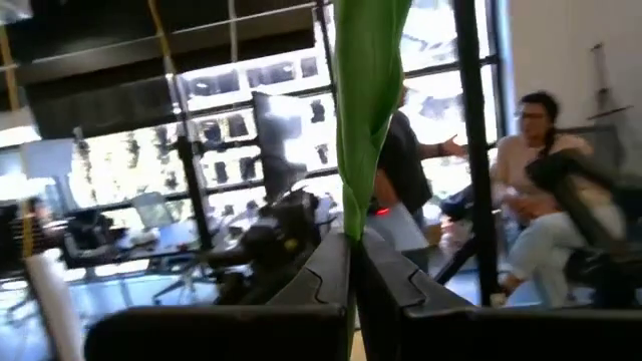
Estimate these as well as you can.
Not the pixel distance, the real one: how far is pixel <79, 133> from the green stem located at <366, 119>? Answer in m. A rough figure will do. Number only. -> 4.1
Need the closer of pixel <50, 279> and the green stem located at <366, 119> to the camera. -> green stem located at <366, 119>
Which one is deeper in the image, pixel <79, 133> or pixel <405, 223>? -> pixel <79, 133>
